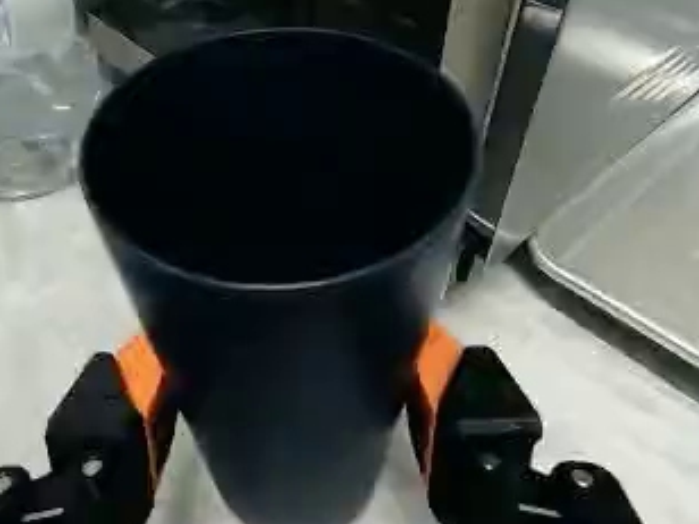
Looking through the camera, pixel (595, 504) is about 12.0 cm away.
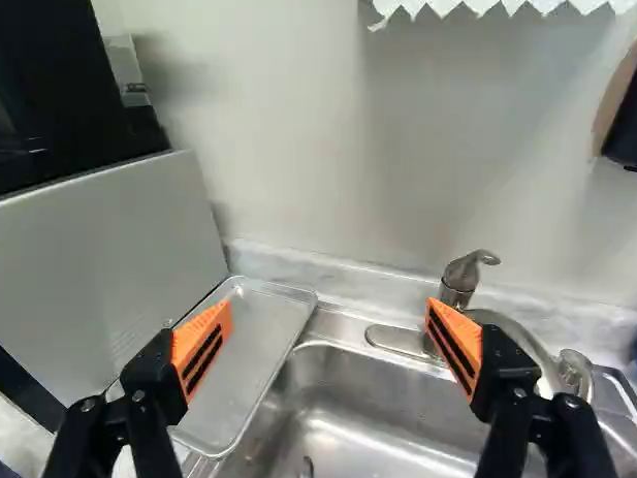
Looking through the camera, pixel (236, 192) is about 53.2 cm away.
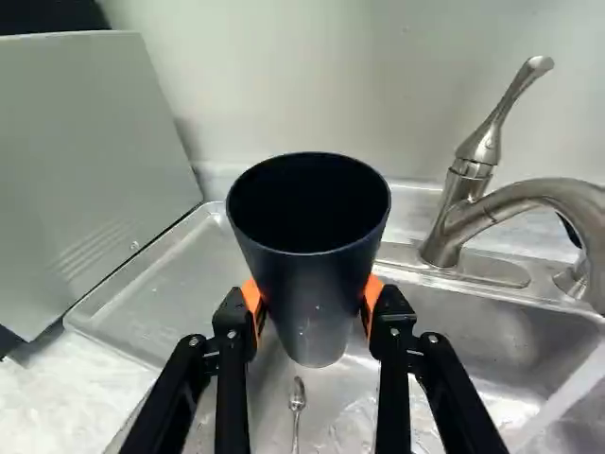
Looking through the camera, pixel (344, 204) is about 15.0 cm away.
